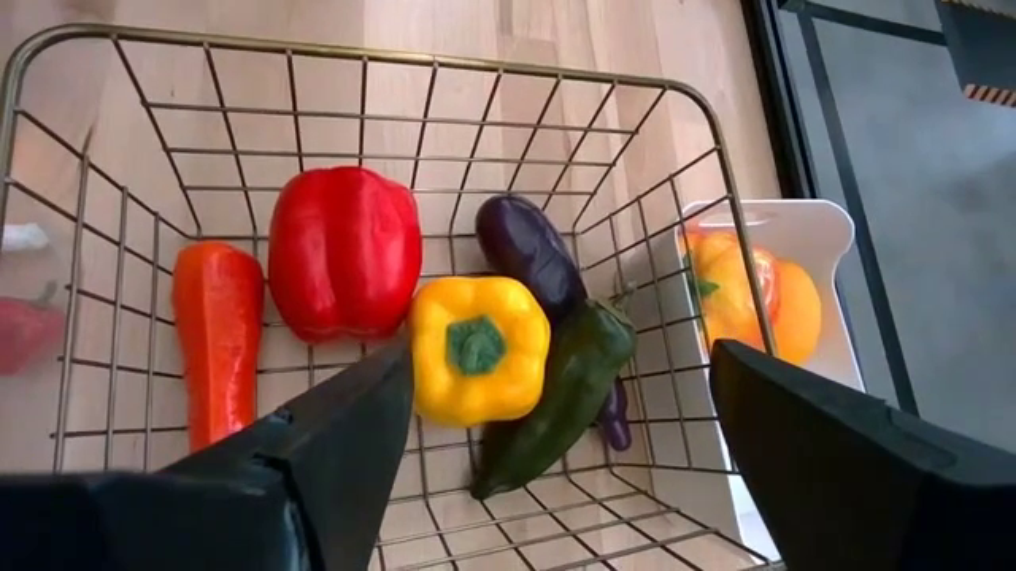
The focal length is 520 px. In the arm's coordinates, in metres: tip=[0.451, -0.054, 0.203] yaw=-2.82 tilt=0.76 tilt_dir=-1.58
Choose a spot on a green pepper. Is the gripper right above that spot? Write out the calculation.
Green pepper: pixel (527, 443)
Spot straight below the gripper: (437, 430)
Offset right in the picture ≈ 0.049 m
Offset up in the picture ≈ -0.005 m
Picture right, in the arm's axes = (cos(yaw), sin(yaw)) = (cos(-2.82), sin(-2.82)) = (-0.949, -0.316)
Picture up, in the arm's axes = (-sin(yaw), cos(yaw)) = (0.316, -0.949)
Move = offset right × picture right + offset up × picture up = 0.049 × (-0.949, -0.316) + (-0.005) × (0.316, -0.949) = (-0.048, -0.011) m
Goal = tip + move = (0.451, -0.054) + (-0.048, -0.011) = (0.403, -0.065) m
Length of the move = √((-0.048)² + (-0.011)²) = 0.049 m
Lined up (within 0.02 m)? 0.049 ≥ 0.02, so no
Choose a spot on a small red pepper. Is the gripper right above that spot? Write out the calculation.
Small red pepper: pixel (343, 237)
Spot straight below the gripper: (437, 430)
Offset right in the picture ≈ -0.051 m
Offset up in the picture ≈ 0.082 m
Picture right, in the arm's axes = (cos(yaw), sin(yaw)) = (cos(-2.82), sin(-2.82)) = (-0.949, -0.316)
Picture up, in the arm's axes = (-sin(yaw), cos(yaw)) = (0.316, -0.949)
Move = offset right × picture right + offset up × picture up = -0.051 × (-0.949, -0.316) + 0.082 × (0.316, -0.949) = (0.074, -0.062) m
Goal = tip + move = (0.451, -0.054) + (0.074, -0.062) = (0.525, -0.116) m
Length of the move = √(0.074² + (-0.062)²) = 0.097 m
Lined up (within 0.02 m)? 0.097 ≥ 0.02, so no
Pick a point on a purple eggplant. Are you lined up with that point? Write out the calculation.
Purple eggplant: pixel (611, 419)
Spot straight below the gripper: (437, 430)
Offset right in the picture ≈ 0.107 m
Offset up in the picture ≈ 0.010 m
Picture right, in the arm's axes = (cos(yaw), sin(yaw)) = (cos(-2.82), sin(-2.82)) = (-0.949, -0.316)
Picture up, in the arm's axes = (-sin(yaw), cos(yaw)) = (0.316, -0.949)
Move = offset right × picture right + offset up × picture up = 0.107 × (-0.949, -0.316) + 0.010 × (0.316, -0.949) = (-0.098, -0.043) m
Goal = tip + move = (0.451, -0.054) + (-0.098, -0.043) = (0.353, -0.097) m
Length of the move = √((-0.098)² + (-0.043)²) = 0.107 m
Lined up (within 0.02 m)? 0.107 ≥ 0.02, so no
